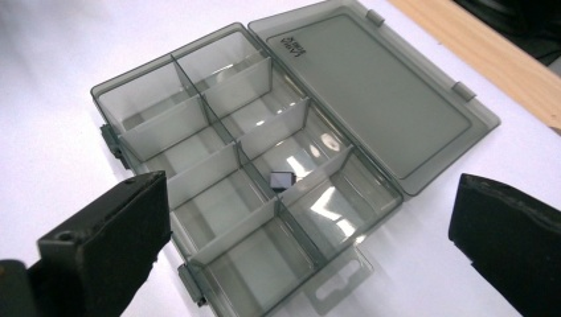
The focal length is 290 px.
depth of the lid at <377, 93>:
263 mm.
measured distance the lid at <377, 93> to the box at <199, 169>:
174 mm.
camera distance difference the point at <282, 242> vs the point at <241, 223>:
35 mm.
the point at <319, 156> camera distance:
236 mm.
